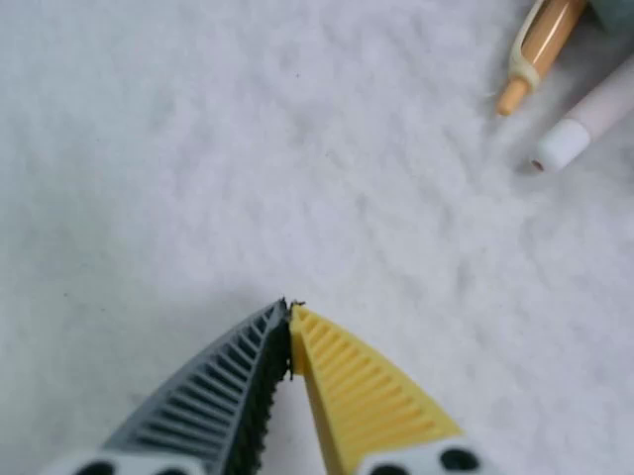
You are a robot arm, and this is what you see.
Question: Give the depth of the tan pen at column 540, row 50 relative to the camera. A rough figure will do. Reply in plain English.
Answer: The tan pen at column 540, row 50 appears at a camera distance of 16cm.

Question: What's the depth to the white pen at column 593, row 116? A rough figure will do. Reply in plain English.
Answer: The camera is separated from the white pen at column 593, row 116 by 16cm.

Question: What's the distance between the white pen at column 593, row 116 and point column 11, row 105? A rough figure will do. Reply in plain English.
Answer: Measured point to point, the white pen at column 593, row 116 and point column 11, row 105 are 24cm apart.

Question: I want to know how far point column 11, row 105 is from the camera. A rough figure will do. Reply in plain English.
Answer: The depth at point column 11, row 105 is 20cm.

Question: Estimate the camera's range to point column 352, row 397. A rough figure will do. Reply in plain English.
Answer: From where the picture was taken, point column 352, row 397 is about 10cm away.

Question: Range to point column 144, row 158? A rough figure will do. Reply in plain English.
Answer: From the lens, point column 144, row 158 is about 20cm away.

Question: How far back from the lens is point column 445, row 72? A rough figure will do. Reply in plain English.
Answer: From where the picture was taken, point column 445, row 72 is about 18cm away.

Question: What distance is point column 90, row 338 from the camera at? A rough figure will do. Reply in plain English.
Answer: The range from the camera to point column 90, row 338 is 19cm.

